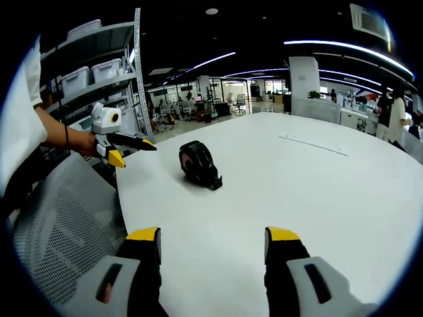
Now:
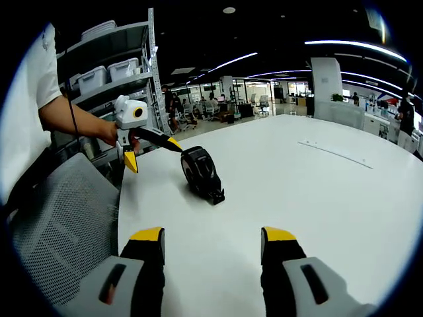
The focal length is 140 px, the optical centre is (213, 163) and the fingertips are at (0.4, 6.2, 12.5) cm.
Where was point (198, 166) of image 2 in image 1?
[199, 157]
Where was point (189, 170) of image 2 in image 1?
[189, 162]
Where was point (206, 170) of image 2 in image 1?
[206, 160]
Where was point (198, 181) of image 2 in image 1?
[198, 171]
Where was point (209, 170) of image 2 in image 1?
[208, 159]
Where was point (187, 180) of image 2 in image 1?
[185, 172]
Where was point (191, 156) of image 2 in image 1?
[192, 149]
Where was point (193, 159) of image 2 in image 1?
[194, 151]
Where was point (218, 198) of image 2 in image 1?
[218, 184]
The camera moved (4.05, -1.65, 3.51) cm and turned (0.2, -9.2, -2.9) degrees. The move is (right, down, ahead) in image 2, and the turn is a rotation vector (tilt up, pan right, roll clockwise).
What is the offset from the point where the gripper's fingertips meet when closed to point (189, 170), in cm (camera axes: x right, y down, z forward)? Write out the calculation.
In image 1: (189, 162)
Lens distortion: small
Corrected for the turn = (189, 162) rotated by (-0.2, 9.2, 2.9) degrees = (212, 162)
Disparity in x = 212 - 189 = 23 px
Pixels from centre = 212 - 213 = -1 px
Depth = (focal length * move right - pixels from centre * move ahead) / disparity = (140 * 4.05 - (-1) * 3.51) / 23 = (567 - (-3.51)) / 23 = 570.51 / 23 = 24.8 cm
Right of the camera ≈ -4.4 cm
Down from the camera ≈ 1.3 cm
From the fingertips = (right, down, depth) - fingertips = (-4.4, 1.3, 24.8) - (0.4, 6.2, 12.5) = (-4.8, -4.9, 12.3) cm
Between the fingers? no
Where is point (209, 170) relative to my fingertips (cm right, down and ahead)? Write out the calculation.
In image 1: (208, 159)
Lens distortion: small
Corrected for the turn = (208, 159) rotated by (-0.2, 9.2, 2.9) degrees = (231, 160)
Disparity in x = 231 - 209 = 22 px
Pixels from centre = 231 - 213 = 18 px
Depth = (focal length * move right - pixels from centre * move ahead) / disparity = (140 * 4.05 - 18 * 3.51) / 22 = (567 - 63.18) / 22 = 503.82 / 22 = 22.9 cm
Right of the camera ≈ -0.8 cm
Down from the camera ≈ 1.0 cm
From the fingertips = (right, down, depth) - fingertips = (-0.8, 1.0, 22.9) - (0.4, 6.2, 12.5) = (-1.2, -5.2, 10.4) cm
Between the fingers? no
